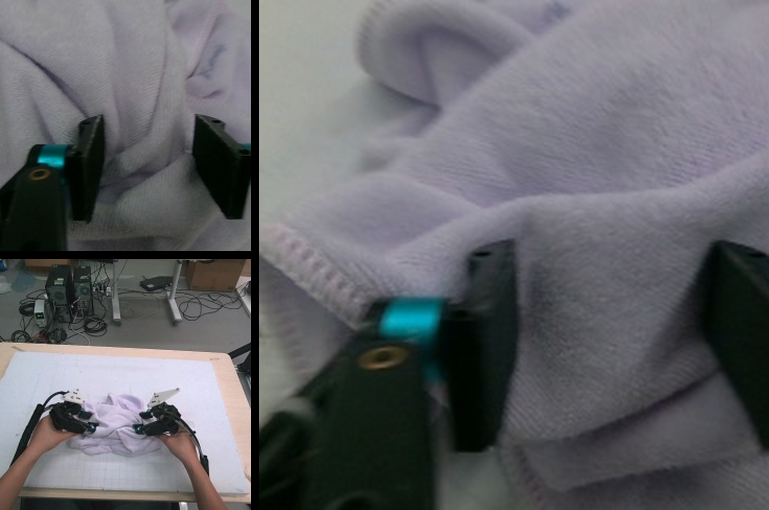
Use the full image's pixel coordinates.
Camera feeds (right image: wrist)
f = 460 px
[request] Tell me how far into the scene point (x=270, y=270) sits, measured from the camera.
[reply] 0.099 meters.
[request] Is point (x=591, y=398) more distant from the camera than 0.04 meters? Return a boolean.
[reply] True
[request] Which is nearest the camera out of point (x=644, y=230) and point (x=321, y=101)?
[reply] Point (x=644, y=230).
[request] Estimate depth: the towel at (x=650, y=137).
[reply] 0.105 meters.
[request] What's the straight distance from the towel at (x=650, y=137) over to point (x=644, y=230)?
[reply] 0.027 meters.
